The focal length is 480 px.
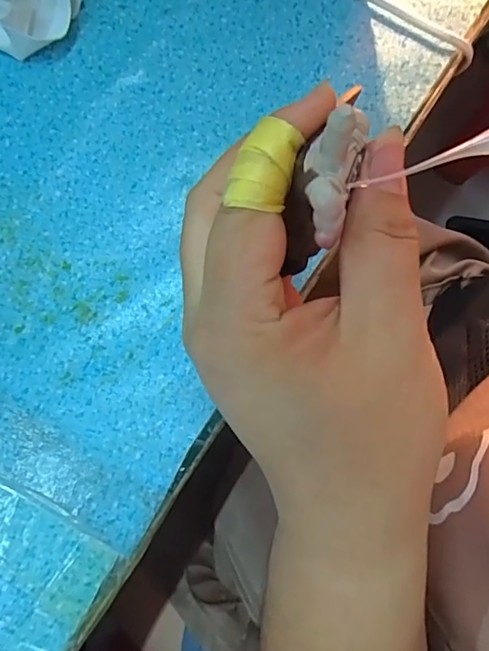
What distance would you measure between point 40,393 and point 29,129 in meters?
0.130

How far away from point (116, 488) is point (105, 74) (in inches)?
7.88

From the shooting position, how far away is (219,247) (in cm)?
12.4

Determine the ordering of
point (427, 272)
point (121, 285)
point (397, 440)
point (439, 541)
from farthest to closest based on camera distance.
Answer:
point (427, 272) → point (121, 285) → point (439, 541) → point (397, 440)

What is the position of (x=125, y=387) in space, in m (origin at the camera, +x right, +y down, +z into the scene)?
(-0.054, 0.027, 0.219)

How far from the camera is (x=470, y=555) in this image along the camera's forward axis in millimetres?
186

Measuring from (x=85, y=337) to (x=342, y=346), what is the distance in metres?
0.134

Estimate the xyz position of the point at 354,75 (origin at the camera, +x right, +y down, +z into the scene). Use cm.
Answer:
(5.6, -12.9, 24.2)

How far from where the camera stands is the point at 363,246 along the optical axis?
0.132 m

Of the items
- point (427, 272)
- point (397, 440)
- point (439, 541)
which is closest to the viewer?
point (397, 440)

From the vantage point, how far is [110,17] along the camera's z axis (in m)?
0.237

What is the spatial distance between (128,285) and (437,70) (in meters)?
0.192

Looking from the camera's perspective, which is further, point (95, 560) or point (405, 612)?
point (95, 560)

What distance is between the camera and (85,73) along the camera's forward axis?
9.16 inches

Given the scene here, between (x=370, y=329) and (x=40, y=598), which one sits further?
(x=40, y=598)

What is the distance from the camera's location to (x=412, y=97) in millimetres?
244

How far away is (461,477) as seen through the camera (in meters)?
0.198

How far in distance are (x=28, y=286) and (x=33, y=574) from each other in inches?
4.90

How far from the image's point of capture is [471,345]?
319mm

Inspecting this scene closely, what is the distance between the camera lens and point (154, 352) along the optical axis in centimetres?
22.1

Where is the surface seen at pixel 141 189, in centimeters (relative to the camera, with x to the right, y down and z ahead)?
(-5.1, -6.7, 22.9)

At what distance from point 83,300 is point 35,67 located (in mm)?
125

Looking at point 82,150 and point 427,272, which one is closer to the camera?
point 82,150
